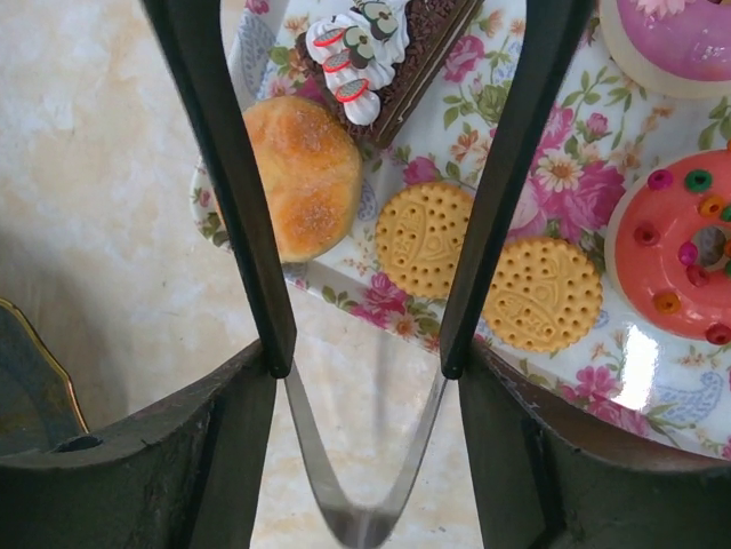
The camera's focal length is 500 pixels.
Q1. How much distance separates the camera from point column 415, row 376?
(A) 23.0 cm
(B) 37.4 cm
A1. (A) 23.0 cm

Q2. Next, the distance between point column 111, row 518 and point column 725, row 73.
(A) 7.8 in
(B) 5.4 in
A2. (A) 7.8 in

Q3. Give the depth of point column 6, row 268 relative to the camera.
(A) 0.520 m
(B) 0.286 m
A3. (B) 0.286 m

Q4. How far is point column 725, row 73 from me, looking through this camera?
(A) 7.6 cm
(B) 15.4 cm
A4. (B) 15.4 cm

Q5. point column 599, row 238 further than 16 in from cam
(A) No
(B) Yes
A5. (A) No

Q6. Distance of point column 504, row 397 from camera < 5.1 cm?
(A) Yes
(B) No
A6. (B) No

